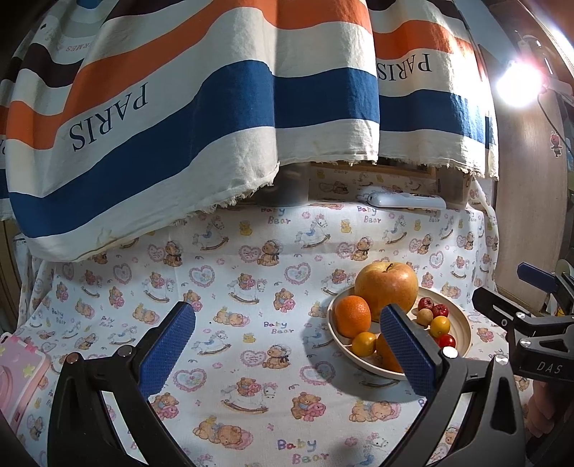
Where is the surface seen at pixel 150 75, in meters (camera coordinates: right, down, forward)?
(-0.155, -0.187, 0.162)

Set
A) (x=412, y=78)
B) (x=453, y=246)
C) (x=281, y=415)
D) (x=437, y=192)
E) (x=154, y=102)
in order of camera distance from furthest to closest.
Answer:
1. (x=437, y=192)
2. (x=453, y=246)
3. (x=412, y=78)
4. (x=154, y=102)
5. (x=281, y=415)

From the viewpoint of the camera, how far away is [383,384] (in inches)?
6.54

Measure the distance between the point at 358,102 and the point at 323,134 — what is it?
5.4cm

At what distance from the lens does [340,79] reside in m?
0.186

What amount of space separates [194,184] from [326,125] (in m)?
0.148

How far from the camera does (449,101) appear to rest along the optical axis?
0.200 m

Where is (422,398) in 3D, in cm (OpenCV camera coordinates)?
(13.0, 15.0, 13.8)

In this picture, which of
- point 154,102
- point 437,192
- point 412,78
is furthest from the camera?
point 437,192

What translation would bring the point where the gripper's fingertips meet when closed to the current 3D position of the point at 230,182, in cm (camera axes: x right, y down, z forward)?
(-4.0, -7.7, 2.5)

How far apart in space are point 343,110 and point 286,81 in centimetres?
7.4

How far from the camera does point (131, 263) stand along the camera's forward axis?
10.12 inches

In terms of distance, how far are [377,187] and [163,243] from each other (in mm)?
377

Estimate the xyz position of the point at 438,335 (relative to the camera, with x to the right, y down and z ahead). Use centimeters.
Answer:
(18.1, 11.4, 19.8)

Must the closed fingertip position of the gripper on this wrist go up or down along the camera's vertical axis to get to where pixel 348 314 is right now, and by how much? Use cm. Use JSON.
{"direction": "down", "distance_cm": 4.6}

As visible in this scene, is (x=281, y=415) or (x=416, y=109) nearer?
(x=281, y=415)

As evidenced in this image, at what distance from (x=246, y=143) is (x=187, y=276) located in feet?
0.660

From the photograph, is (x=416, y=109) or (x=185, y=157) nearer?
(x=185, y=157)

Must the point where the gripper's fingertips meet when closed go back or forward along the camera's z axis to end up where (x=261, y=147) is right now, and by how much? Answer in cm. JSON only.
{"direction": "forward", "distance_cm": 3.1}

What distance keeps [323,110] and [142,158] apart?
19.7 centimetres

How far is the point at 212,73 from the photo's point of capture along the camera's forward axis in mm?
139

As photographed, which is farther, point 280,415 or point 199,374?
point 199,374

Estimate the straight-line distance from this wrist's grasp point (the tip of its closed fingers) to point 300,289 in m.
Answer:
0.177

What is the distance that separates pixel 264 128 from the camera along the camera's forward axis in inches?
6.30

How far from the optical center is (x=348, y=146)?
20.8 centimetres

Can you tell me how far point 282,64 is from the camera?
0.193 meters

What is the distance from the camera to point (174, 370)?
0.593ft
